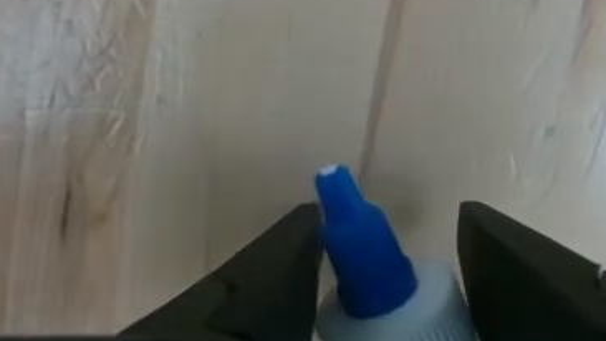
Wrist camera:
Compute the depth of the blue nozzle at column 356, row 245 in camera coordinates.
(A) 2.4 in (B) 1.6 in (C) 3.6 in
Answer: (C)
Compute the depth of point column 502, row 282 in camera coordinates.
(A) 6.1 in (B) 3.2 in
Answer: (B)
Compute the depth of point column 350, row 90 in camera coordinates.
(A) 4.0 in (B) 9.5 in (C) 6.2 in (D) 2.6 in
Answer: (A)
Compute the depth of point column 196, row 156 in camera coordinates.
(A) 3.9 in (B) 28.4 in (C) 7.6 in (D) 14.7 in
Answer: (A)
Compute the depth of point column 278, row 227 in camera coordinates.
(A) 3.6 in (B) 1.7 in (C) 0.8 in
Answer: (A)
